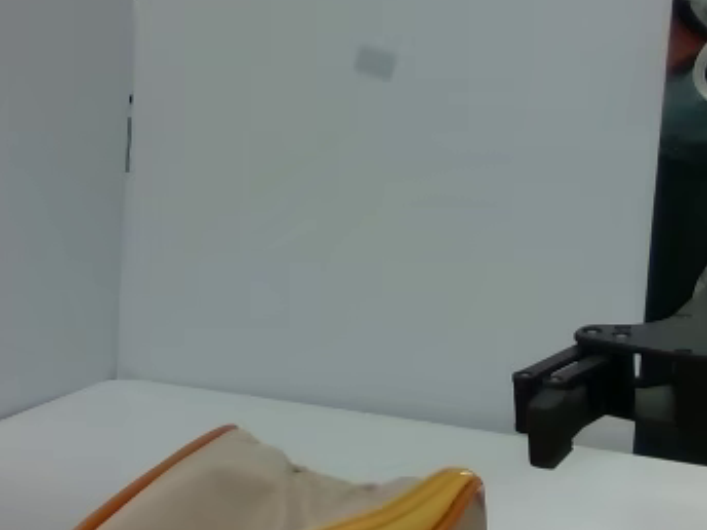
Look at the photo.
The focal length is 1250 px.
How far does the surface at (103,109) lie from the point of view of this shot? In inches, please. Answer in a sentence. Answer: Seen from the camera, the surface at (103,109) lies at a depth of 38.1 in.
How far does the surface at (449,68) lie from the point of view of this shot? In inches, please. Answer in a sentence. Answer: Seen from the camera, the surface at (449,68) lies at a depth of 36.6 in.
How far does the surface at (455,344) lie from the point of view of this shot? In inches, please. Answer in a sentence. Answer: Seen from the camera, the surface at (455,344) lies at a depth of 37.4 in.
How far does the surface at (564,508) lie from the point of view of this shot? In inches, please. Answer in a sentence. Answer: Seen from the camera, the surface at (564,508) lies at a depth of 30.1 in.
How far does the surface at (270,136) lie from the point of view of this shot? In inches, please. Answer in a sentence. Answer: Seen from the camera, the surface at (270,136) lies at a depth of 38.4 in.
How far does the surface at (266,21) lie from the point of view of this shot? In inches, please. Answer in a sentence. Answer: Seen from the camera, the surface at (266,21) lies at a depth of 38.0 in.
